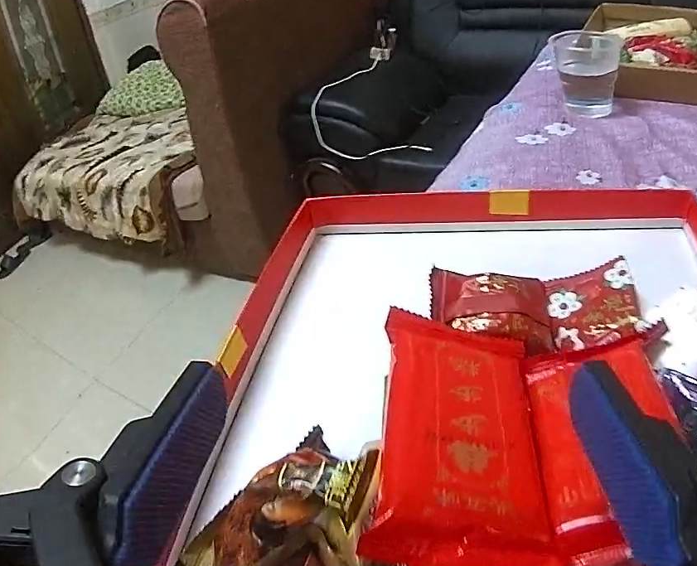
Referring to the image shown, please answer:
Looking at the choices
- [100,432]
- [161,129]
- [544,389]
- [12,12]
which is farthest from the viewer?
[12,12]

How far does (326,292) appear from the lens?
304 millimetres

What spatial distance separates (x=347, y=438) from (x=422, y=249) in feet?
0.454

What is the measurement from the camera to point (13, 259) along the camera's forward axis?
2.257 m

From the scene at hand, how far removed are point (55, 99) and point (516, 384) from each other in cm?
323.8

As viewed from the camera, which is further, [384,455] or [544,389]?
[544,389]

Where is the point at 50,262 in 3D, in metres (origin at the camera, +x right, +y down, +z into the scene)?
(-1.450, -0.063, 2.187)

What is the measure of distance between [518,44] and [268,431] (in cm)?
146.0

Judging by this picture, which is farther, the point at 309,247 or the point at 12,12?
the point at 12,12

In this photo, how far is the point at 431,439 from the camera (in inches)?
6.29

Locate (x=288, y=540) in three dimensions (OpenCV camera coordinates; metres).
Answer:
(-0.023, 0.091, 0.164)

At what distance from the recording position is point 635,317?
0.206m

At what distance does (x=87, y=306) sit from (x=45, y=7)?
1951mm

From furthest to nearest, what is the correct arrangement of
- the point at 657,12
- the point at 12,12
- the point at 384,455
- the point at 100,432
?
1. the point at 12,12
2. the point at 100,432
3. the point at 657,12
4. the point at 384,455

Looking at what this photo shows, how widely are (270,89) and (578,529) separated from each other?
4.407 ft

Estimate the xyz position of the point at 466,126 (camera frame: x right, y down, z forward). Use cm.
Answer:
(31.8, -42.4, 131.9)

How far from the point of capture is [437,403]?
0.174 m

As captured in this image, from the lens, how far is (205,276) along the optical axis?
176.6 cm

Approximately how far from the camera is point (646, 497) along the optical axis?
0.070 meters

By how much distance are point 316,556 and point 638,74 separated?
0.517 meters

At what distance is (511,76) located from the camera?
1.382 metres

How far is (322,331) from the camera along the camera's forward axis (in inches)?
11.02

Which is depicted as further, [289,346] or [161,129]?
[161,129]
